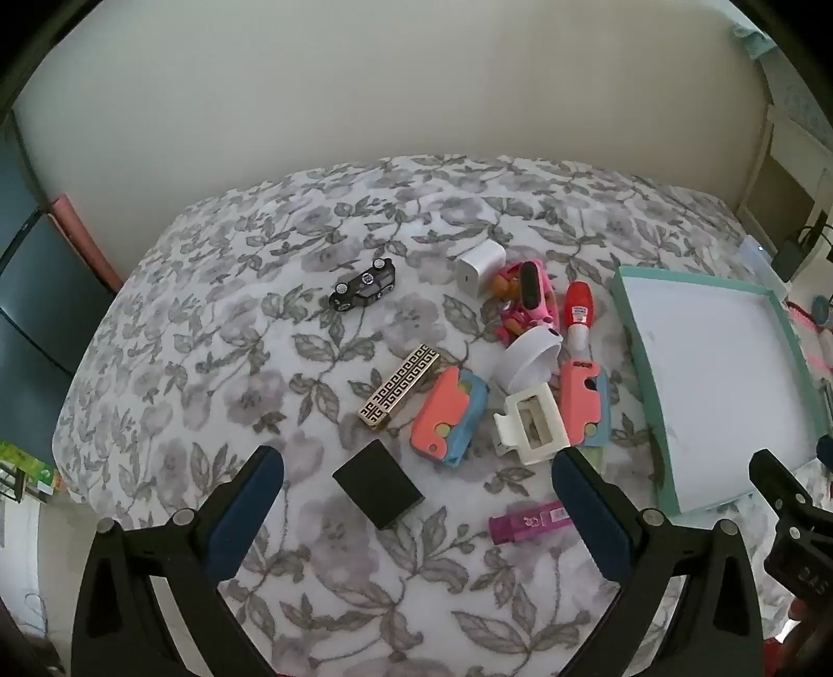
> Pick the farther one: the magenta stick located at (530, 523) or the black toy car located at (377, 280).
the black toy car
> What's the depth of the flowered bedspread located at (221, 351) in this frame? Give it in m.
0.32m
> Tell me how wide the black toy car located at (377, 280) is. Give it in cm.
3cm
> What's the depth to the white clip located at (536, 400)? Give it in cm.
21cm
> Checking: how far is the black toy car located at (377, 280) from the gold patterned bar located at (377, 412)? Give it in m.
0.13m
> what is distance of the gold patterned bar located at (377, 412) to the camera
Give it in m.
0.24m
